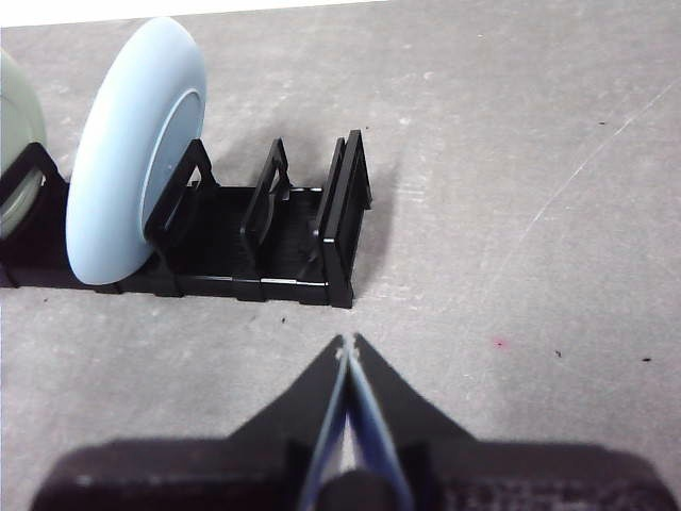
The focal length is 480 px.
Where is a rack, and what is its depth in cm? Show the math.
Position in the image: (275, 240)
Edges: (185, 151), (185, 294)
Size in the image = 294 − 151 = 143 px
Real size ≈ 11.5 cm
Depth = focal length × real size ÷ size in the image = 480 × 11.5 ÷ 143 = 38.6 cm
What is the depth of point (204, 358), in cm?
35.5
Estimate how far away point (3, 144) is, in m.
0.404
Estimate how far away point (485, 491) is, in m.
0.053
